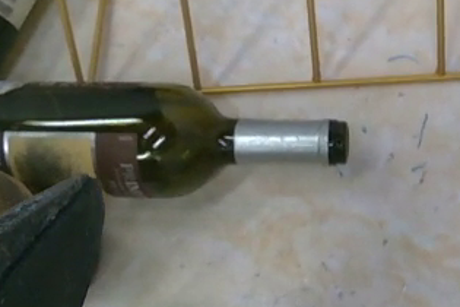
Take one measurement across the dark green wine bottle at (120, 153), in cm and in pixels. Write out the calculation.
True size ≈ 6.9 cm
Endpoints: (120, 195), (121, 84)
Size in the image = sqrt((121 - 120)^2 + (195 - 84)^2) = 111 px
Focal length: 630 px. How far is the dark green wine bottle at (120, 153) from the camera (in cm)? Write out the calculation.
Depth = focal length * true size / size in the image = 630 * 6.9 / 111 = 39.2 cm
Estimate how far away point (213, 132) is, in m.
0.386
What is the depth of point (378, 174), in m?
0.419
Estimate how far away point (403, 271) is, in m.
0.394
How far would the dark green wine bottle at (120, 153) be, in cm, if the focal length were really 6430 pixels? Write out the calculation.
Depth = focal length * true size / size in the image = 6430 * 6.9 / 111 = 399.7 cm
